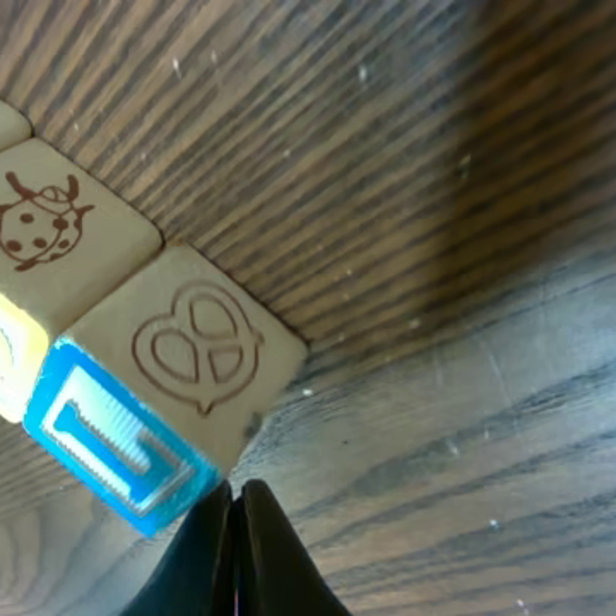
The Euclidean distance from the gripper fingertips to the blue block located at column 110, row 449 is 1.0 inches.
